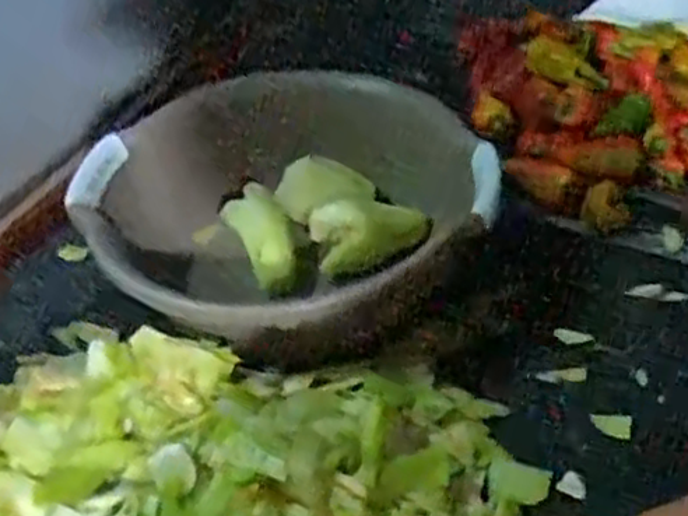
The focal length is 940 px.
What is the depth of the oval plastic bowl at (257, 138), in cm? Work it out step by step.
Opposite edges: (65, 209), (499, 209)
Real size ~ 41.9 cm
Size in pixels = 499 - 65 = 434 px
Distance from the camera = focal length * real size / size in pixels = 940 * 41.9 / 434 = 90.8 cm
